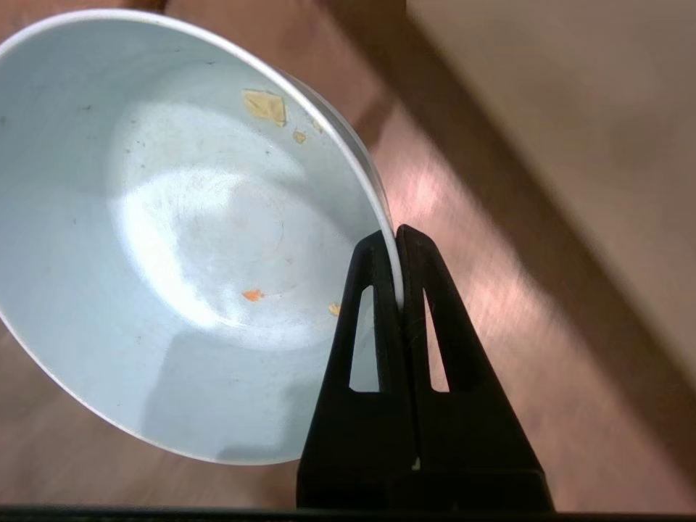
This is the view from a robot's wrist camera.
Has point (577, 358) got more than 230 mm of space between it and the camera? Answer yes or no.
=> Yes
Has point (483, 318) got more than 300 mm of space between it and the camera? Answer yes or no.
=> Yes
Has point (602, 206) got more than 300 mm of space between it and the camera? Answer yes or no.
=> Yes
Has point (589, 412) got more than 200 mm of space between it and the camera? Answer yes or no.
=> Yes
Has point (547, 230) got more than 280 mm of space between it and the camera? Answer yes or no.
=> Yes
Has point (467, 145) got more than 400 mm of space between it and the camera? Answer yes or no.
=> Yes
